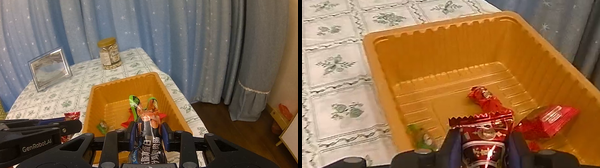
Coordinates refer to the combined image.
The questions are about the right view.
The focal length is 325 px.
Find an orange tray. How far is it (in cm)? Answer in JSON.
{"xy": [461, 41], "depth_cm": 42.3}
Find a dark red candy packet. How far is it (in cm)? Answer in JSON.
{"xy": [484, 162], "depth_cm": 14.4}
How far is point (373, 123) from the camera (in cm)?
34.4
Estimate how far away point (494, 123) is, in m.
0.16
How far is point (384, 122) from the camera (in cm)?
34.8
